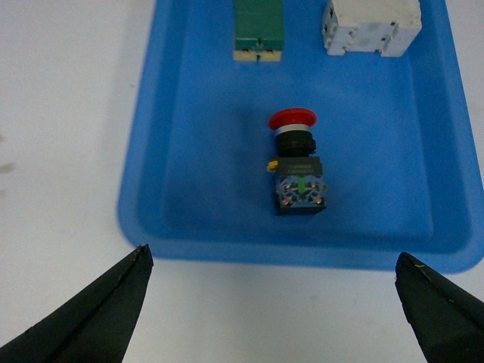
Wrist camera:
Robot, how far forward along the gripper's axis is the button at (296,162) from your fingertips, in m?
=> 0.122 m
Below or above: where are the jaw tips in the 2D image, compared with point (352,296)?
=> Above
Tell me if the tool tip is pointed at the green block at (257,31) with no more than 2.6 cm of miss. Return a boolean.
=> False
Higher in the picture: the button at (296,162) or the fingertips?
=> The button at (296,162)
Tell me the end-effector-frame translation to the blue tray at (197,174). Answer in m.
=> Left by 0.045 m, then down by 0.048 m, then forward by 0.146 m
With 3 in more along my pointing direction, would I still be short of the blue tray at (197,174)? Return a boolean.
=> True
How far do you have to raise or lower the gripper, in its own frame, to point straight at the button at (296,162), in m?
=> Down by 0.026 m
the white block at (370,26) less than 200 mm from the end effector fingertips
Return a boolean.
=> False
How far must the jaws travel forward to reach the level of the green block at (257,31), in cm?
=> 22.2 cm
